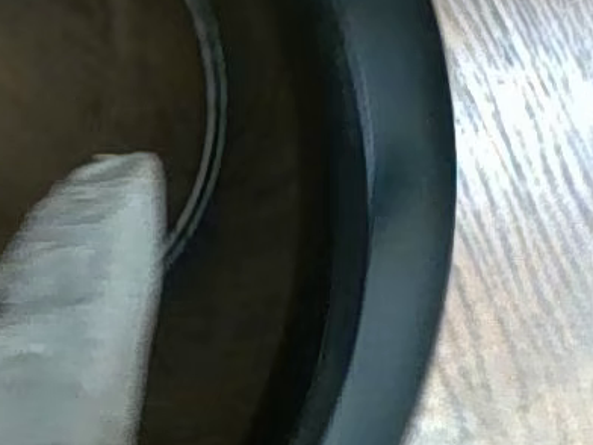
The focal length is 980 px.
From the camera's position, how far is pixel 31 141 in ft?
1.18

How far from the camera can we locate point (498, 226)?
46.7cm

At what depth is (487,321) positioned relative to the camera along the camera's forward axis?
0.47m

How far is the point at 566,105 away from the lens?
1.534 feet

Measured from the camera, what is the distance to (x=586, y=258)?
0.48 m
